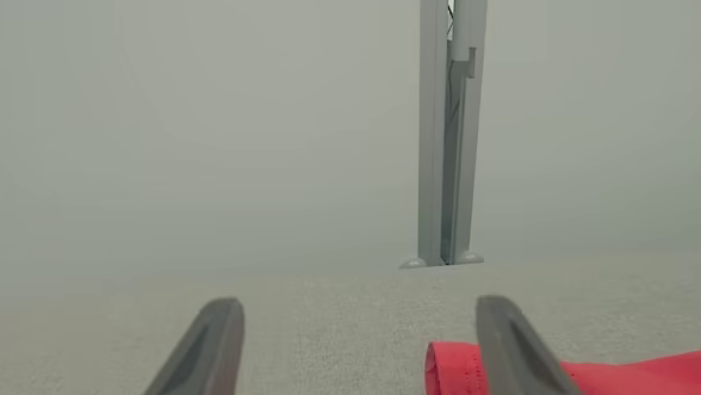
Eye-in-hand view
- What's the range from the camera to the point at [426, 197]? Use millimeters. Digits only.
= 765
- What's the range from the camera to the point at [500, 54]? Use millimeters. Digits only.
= 706
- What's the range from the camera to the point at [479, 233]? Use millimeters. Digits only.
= 798
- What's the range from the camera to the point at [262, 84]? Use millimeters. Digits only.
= 695
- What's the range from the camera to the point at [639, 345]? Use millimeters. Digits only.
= 344
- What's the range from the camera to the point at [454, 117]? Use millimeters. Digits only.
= 737
